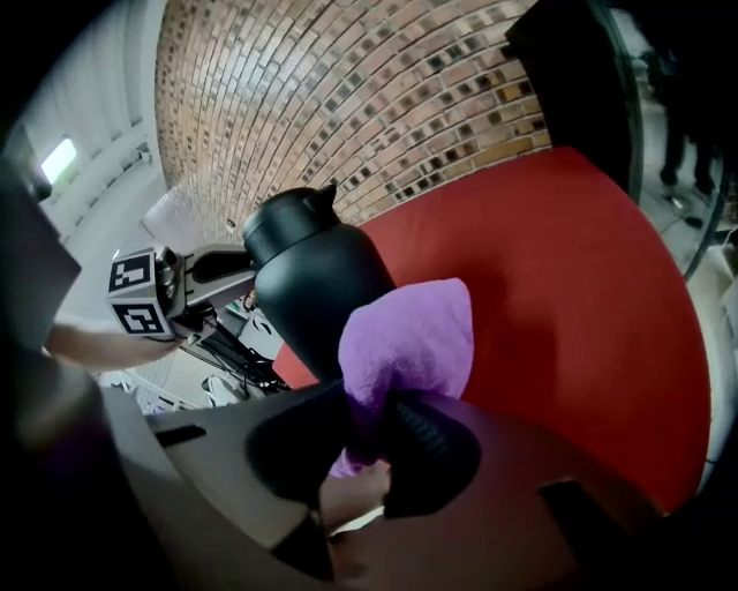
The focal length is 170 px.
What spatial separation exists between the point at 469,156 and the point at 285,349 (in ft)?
3.007

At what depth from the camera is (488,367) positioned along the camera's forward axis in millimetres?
150

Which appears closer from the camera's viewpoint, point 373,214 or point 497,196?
point 497,196

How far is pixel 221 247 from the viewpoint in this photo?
203 millimetres

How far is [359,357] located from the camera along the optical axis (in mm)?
86

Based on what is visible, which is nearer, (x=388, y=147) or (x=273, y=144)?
(x=388, y=147)

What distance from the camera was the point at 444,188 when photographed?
16.13 inches

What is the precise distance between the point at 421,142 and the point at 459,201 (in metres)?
0.391

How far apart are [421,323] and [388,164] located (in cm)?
76.8

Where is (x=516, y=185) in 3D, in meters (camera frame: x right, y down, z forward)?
(0.288, -0.210, 0.245)

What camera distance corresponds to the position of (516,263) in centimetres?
18.5

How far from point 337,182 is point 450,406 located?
0.952 meters

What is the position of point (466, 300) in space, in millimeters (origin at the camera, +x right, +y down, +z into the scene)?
(64, 5, 104)

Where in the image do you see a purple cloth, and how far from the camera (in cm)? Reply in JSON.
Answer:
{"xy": [409, 341], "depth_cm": 9.5}

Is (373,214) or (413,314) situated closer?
(413,314)

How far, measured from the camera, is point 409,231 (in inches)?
15.66

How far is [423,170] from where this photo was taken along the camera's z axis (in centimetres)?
59.9

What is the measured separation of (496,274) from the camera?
0.652ft
